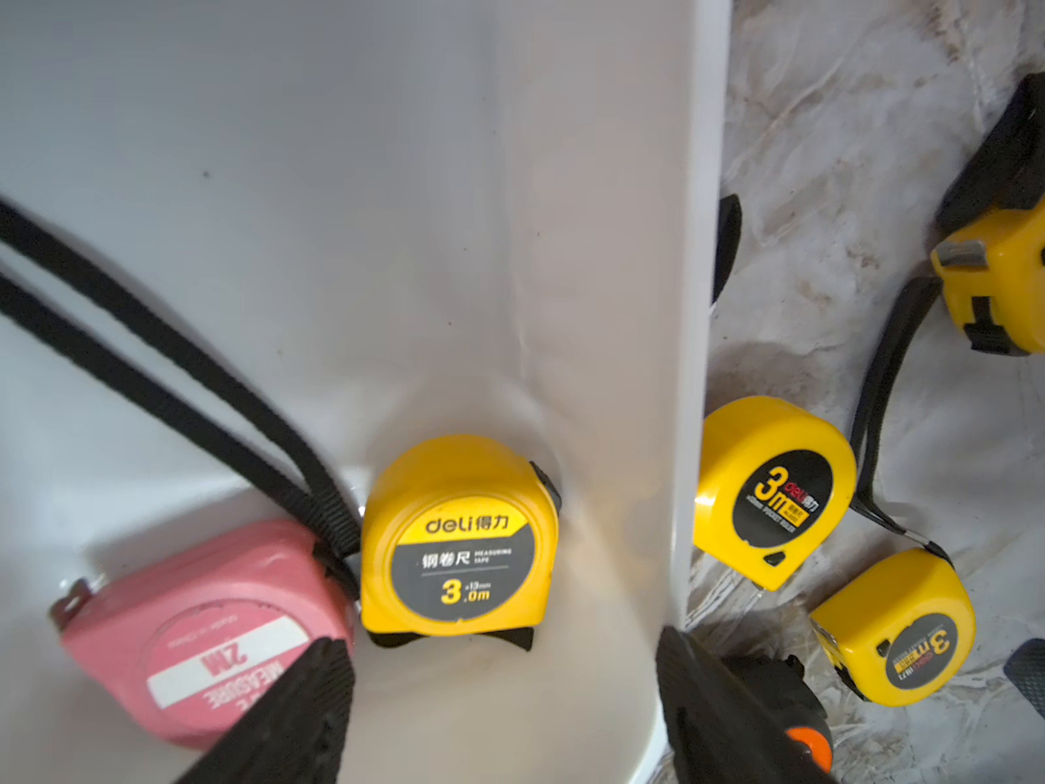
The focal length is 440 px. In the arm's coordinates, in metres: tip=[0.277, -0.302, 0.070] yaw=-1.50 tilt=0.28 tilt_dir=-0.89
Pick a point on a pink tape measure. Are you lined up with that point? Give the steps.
Pink tape measure: at (192, 632)
Where the gripper would land: (482, 574)
Gap right in the picture ≈ -0.077 m
Gap up in the picture ≈ -0.011 m
Picture right, in the arm's axes = (cos(yaw), sin(yaw)) = (cos(-1.50), sin(-1.50)) = (0.071, -0.997)
Picture up, in the arm's axes = (-sin(yaw), cos(yaw)) = (0.997, 0.071)
Move = gap right · picture right + gap up · picture up = -0.077 · (0.071, -0.997) + (-0.011) · (0.997, 0.071) = (-0.016, 0.076) m
New position = tip + move = (0.277, -0.302) + (-0.016, 0.076) = (0.261, -0.226) m
Length of the move = √((-0.016)² + 0.076²) = 0.078 m
Lined up (within 0.02 m)? 0.078 ≥ 0.02, so no
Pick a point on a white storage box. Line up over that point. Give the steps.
White storage box: at (405, 194)
Where the gripper would land: (482, 574)
Gap right in the picture ≈ -0.014 m
Gap up in the picture ≈ 0.092 m
Picture right, in the arm's axes = (cos(yaw), sin(yaw)) = (cos(-1.50), sin(-1.50)) = (0.071, -0.997)
Picture up, in the arm's axes = (-sin(yaw), cos(yaw)) = (0.997, 0.071)
Move = gap right · picture right + gap up · picture up = -0.014 · (0.071, -0.997) + 0.092 · (0.997, 0.071) = (0.091, 0.020) m
New position = tip + move = (0.277, -0.302) + (0.091, 0.020) = (0.368, -0.282) m
Length of the move = √(0.091² + 0.020²) = 0.093 m
Lined up before moving (within 0.02 m)? 0.093 ≥ 0.02, so no
